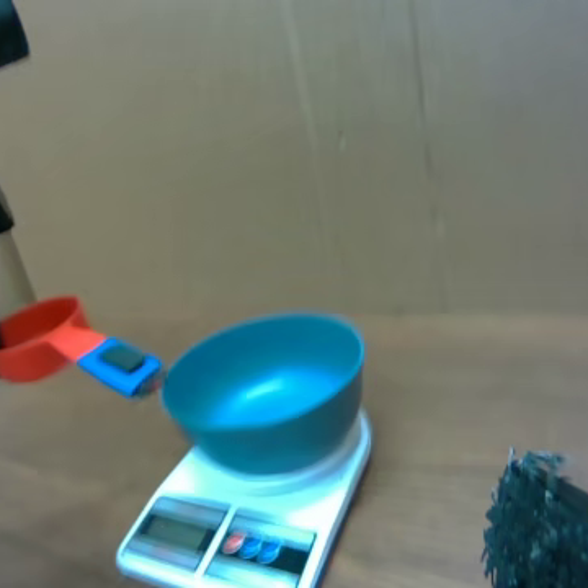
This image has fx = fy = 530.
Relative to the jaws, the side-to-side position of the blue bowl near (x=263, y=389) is 0.017 meters to the right.
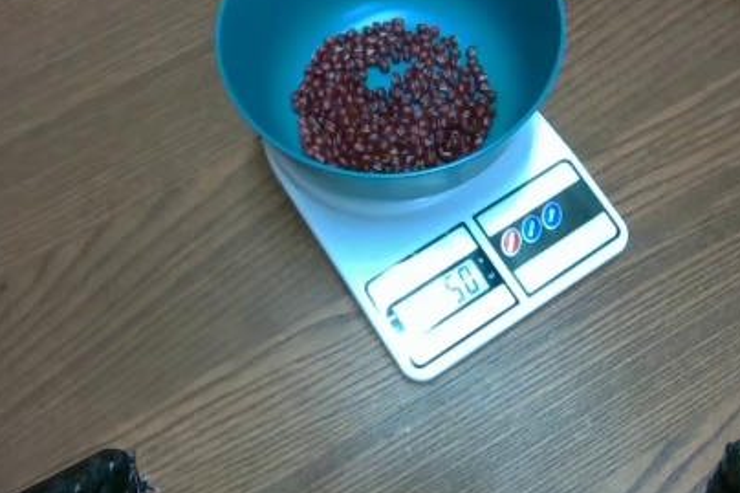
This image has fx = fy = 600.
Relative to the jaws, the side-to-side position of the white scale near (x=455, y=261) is 0.014 meters to the right.
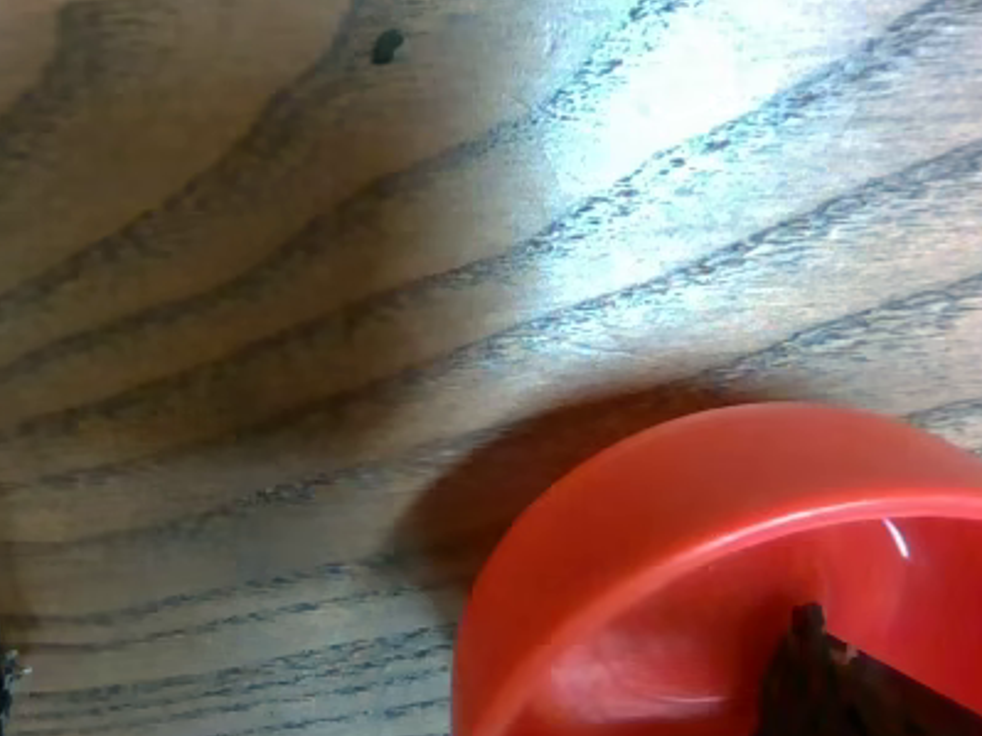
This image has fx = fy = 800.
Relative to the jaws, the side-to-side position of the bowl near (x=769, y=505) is 0.031 meters to the right.
